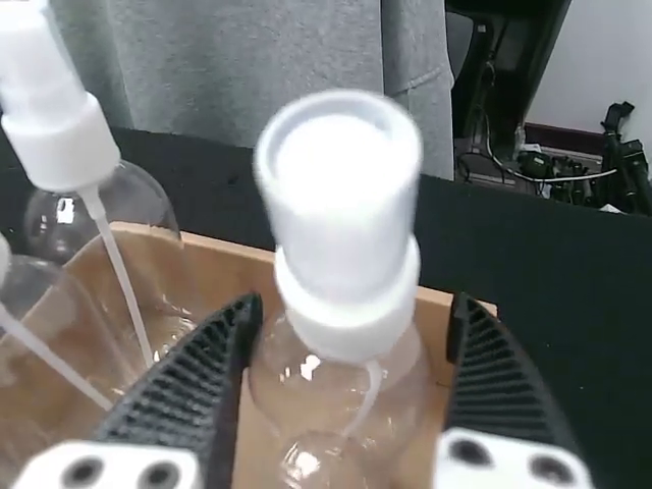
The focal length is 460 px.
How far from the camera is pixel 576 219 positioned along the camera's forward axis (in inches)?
9.98

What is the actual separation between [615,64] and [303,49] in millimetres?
1158

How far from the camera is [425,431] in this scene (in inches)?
7.23

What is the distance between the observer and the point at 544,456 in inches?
3.01

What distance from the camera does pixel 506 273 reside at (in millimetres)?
229

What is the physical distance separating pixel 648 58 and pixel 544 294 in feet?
4.136

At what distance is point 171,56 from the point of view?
0.394 m

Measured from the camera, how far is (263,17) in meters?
0.367

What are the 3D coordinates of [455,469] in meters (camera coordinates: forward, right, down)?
(0.075, 0.022, 0.037)

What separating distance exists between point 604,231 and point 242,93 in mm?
302

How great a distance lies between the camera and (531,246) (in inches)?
9.51

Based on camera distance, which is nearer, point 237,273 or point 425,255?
point 237,273

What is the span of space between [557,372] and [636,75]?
1.305 meters

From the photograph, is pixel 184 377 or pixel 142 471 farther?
pixel 184 377

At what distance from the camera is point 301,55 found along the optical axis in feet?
1.262

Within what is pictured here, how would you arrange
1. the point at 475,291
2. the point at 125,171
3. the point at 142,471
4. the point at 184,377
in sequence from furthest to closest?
the point at 475,291
the point at 125,171
the point at 184,377
the point at 142,471

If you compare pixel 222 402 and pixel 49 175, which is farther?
pixel 49 175

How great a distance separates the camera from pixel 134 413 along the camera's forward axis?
0.086 meters

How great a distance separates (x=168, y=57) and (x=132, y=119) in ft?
0.237

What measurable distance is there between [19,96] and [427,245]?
192mm

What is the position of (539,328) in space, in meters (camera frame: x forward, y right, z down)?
(0.207, 0.097, 0.039)

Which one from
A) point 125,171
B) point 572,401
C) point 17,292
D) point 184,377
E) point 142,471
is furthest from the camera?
point 572,401

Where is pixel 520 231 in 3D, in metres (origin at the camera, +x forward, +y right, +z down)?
(0.250, 0.107, -0.005)
